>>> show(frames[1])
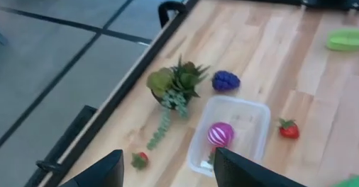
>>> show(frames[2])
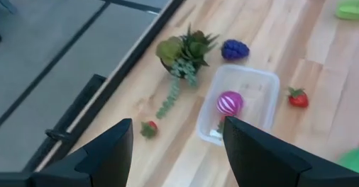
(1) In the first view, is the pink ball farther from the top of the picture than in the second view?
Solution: Yes.
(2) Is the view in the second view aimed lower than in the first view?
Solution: Yes.
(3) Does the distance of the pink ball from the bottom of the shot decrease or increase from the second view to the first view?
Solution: Decrease.
